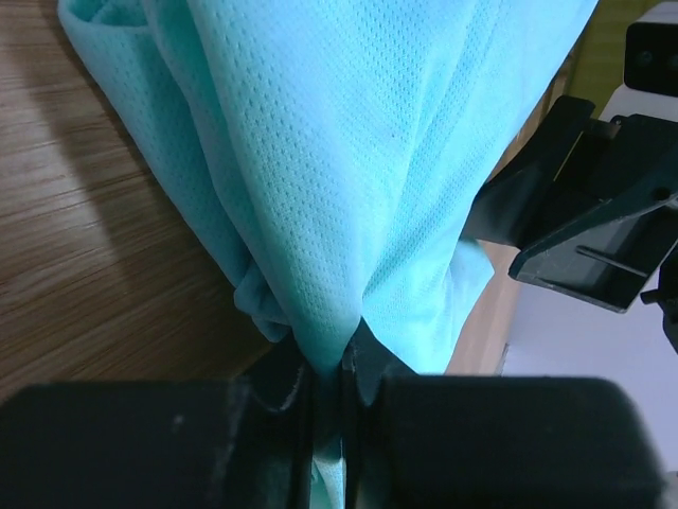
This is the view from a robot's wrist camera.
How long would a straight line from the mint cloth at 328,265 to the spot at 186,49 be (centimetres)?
5.3
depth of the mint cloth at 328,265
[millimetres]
100
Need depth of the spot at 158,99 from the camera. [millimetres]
77
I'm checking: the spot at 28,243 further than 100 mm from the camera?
No.
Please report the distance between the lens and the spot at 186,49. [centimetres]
7.4
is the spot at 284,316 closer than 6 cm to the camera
No.
